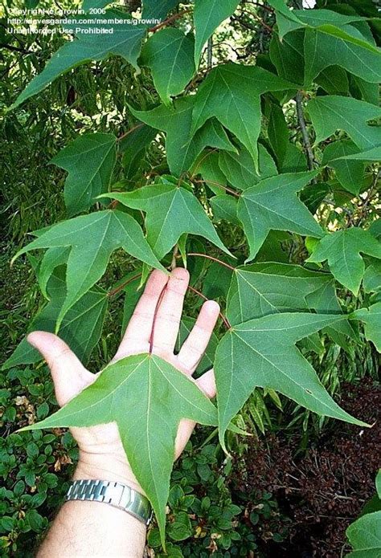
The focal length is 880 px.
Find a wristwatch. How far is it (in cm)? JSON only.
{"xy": [112, 497], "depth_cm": 79.3}
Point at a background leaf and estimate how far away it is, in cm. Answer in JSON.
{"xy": [87, 169], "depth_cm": 83.3}
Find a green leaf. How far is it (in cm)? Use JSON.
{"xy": [141, 417], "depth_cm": 71.6}
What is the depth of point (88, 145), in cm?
84.1
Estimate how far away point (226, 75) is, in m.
0.765
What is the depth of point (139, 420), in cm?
71.4
